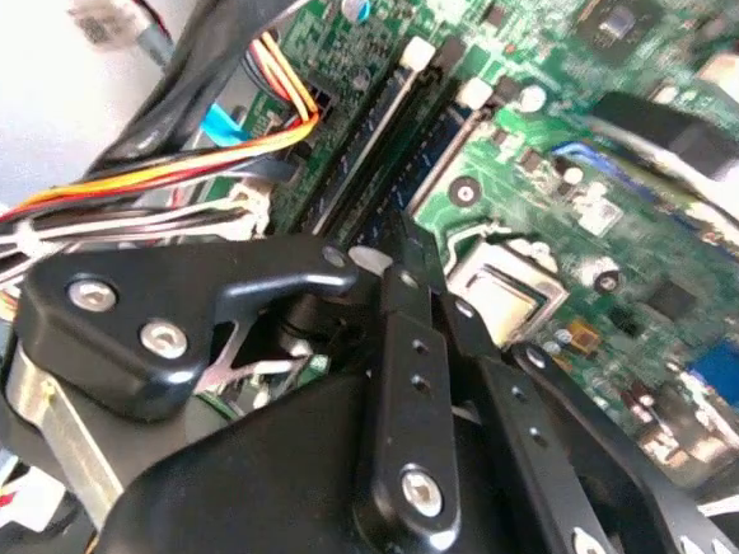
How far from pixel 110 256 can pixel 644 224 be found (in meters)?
0.189

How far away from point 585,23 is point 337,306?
0.408 ft

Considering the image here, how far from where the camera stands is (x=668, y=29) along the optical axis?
0.161 metres

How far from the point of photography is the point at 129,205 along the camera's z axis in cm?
13.4

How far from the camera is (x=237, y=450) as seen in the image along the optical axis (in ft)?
0.217

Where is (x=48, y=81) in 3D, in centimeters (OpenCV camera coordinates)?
(-11.2, -6.8, 17.4)

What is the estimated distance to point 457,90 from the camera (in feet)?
0.525

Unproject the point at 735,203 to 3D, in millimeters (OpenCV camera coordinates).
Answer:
(84, -17, 115)

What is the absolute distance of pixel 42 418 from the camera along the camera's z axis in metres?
0.074

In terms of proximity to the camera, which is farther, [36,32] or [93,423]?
[36,32]

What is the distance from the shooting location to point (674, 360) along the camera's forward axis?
0.759 feet

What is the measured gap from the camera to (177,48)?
10.8cm

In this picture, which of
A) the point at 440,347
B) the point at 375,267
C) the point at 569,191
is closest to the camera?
the point at 440,347

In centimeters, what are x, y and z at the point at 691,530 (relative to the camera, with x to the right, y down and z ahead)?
(5.6, 4.4, 8.7)

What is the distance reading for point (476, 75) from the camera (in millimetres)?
163

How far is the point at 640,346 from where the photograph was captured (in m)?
0.226

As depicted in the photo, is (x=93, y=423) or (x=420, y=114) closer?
(x=93, y=423)

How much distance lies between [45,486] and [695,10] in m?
0.249

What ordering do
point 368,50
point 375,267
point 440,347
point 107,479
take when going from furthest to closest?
1. point 368,50
2. point 375,267
3. point 440,347
4. point 107,479

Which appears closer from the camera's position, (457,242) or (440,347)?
(440,347)

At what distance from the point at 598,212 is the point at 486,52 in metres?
0.075

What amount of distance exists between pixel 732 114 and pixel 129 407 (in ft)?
0.676

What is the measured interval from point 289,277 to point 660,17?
14.8 centimetres
